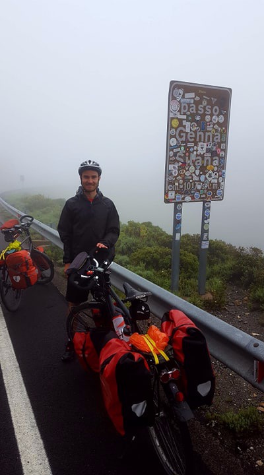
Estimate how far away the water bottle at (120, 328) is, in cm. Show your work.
Edge pixels: (116, 315), (126, 342)
True size ≈ 25.8 cm
Size in the image = √((126 − 116)² + (342 − 315)²) = 29 px
Focal length ≈ 310 px
Depth = focal length × true size / size in the image = 310 × 25.8 / 29 = 275.8 cm
